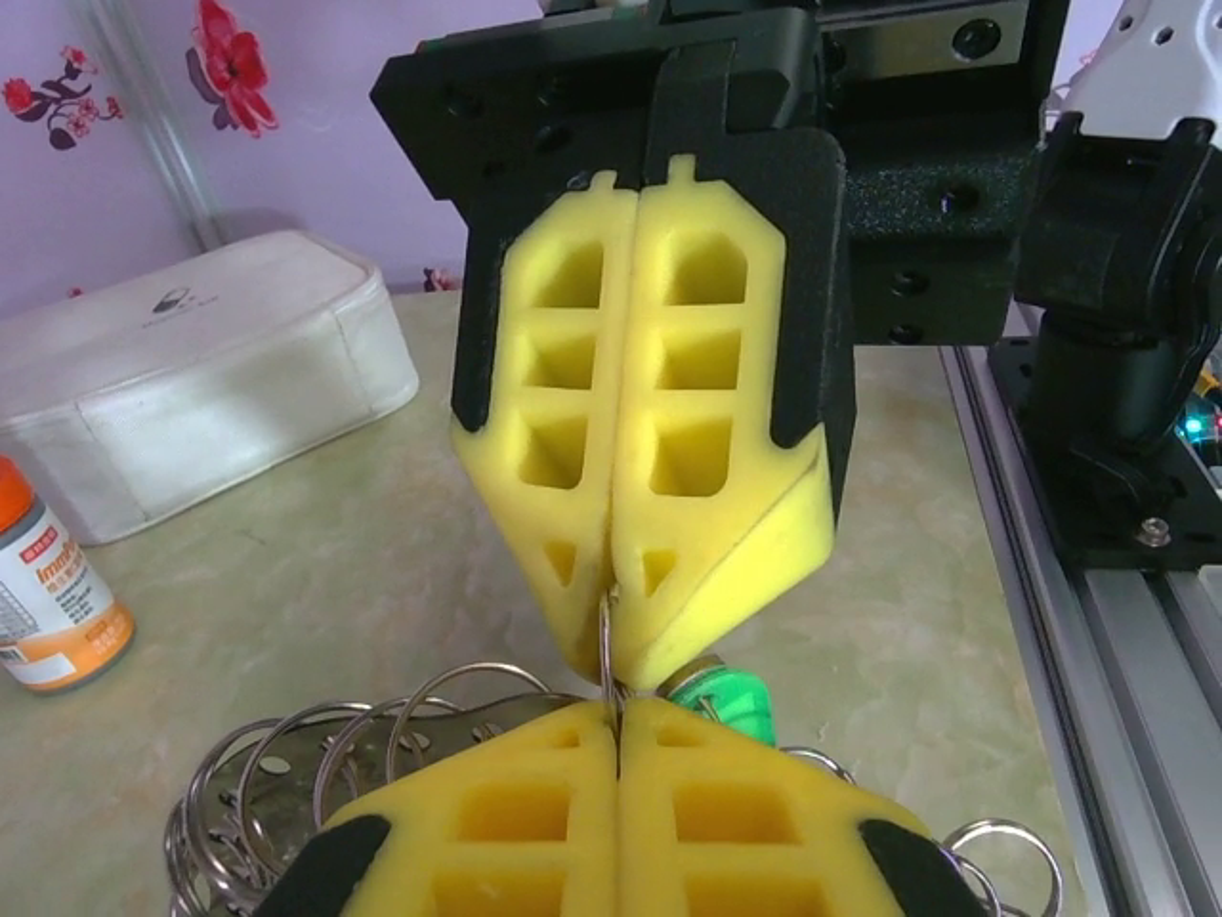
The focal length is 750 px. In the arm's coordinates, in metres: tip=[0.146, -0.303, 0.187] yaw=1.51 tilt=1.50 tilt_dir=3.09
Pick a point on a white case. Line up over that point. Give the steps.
White case: at (155, 390)
Where the gripper would land: (619, 692)
Gap right in the image ≈ -0.296 m
Gap up in the image ≈ 0.324 m
Image right, in the arm's axes = (cos(yaw), sin(yaw)) = (cos(1.51), sin(1.51)) = (0.061, 0.998)
Image up, in the arm's axes = (-sin(yaw), cos(yaw)) = (-0.998, 0.061)
Move = gap right · image right + gap up · image up = -0.296 · (0.061, 0.998) + 0.324 · (-0.998, 0.061) = (-0.341, -0.276) m
Target = tip + move = (0.146, -0.303) + (-0.341, -0.276) = (-0.195, -0.579) m
Length of the move = √((-0.341)² + (-0.276)²) = 0.439 m
Lined up already (within 0.02 m)? 0.439 ≥ 0.02, so no
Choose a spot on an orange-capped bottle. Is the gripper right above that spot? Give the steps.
Orange-capped bottle: at (65, 629)
Where the gripper would land: (619, 692)
Gap right in the image ≈ -0.287 m
Gap up in the image ≈ 0.179 m
Image right, in the arm's axes = (cos(yaw), sin(yaw)) = (cos(1.51), sin(1.51)) = (0.061, 0.998)
Image up, in the arm's axes = (-sin(yaw), cos(yaw)) = (-0.998, 0.061)
Move = gap right · image right + gap up · image up = -0.287 · (0.061, 0.998) + 0.179 · (-0.998, 0.061) = (-0.196, -0.276) m
Target = tip + move = (0.146, -0.303) + (-0.196, -0.276) = (-0.050, -0.579) m
Length of the move = √((-0.196)² + (-0.276)²) = 0.339 m
Lined up (within 0.02 m)? 0.339 ≥ 0.02, so no
